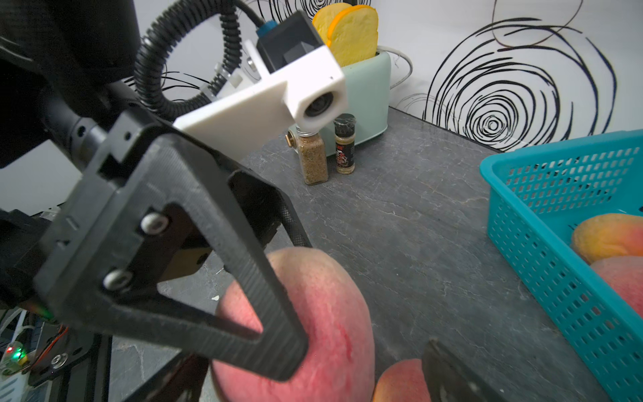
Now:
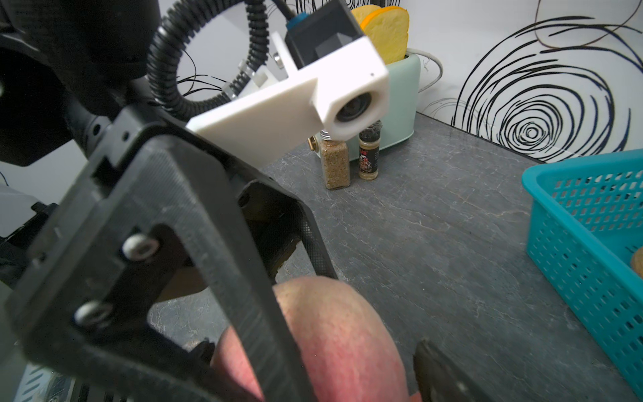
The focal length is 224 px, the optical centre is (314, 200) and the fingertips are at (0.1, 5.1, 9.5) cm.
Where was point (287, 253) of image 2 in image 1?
[269, 235]
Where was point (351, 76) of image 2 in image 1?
[314, 79]
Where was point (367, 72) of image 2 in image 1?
[327, 76]
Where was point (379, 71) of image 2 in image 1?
[337, 75]
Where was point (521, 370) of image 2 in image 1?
[482, 339]
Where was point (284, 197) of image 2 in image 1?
[264, 185]
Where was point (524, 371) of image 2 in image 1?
[484, 339]
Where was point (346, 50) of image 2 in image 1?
[309, 57]
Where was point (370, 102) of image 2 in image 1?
[332, 100]
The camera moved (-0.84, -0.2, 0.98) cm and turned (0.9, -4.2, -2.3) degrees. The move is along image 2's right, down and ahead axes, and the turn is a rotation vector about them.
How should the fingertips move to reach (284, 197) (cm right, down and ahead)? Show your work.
Same point in image 1: (264, 185)
Lens distortion: small, but non-square pixels can throw off triangulation
Depth ~ 13.1 cm
Right of the camera = (x - centre x) * depth / focal length = (284 - 314) * 13.1 / 224 = -1.8 cm
Down from the camera = (y - centre y) * depth / focal length = (197 - 200) * 13.1 / 224 = -0.2 cm
From the fingertips = (right, down, depth) - fingertips = (-1.8, -0.2, 13.1) - (0.1, 5.1, 9.5) = (-1.9, -5.3, 3.6) cm
Between the fingers? no
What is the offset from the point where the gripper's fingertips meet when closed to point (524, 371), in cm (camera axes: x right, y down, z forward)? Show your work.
Same point in image 1: (484, 339)
Lens distortion: small
With the camera's turn undone = (484, 339) rotated by (-0.9, 4.2, 2.3) degrees = (507, 360)
Disparity in x = 507 - 524 = -17 px
Pixels from centre = 507 - 314 = 193 px
Depth = (focal length * move right - pixels from centre * move ahead) / disparity = (224 * (-0.84) - 193 * 0.98) / (-17) = (-188.16 - 189.14) / (-17) = -377.3 / (-17) = 22.2 cm
Right of the camera ~ 20.9 cm
Down from the camera ~ 15.8 cm
From the fingertips = (right, down, depth) - fingertips = (20.9, 15.8, 22.2) - (0.1, 5.1, 9.5) = (20.8, 10.7, 12.7) cm
Between the fingers? no
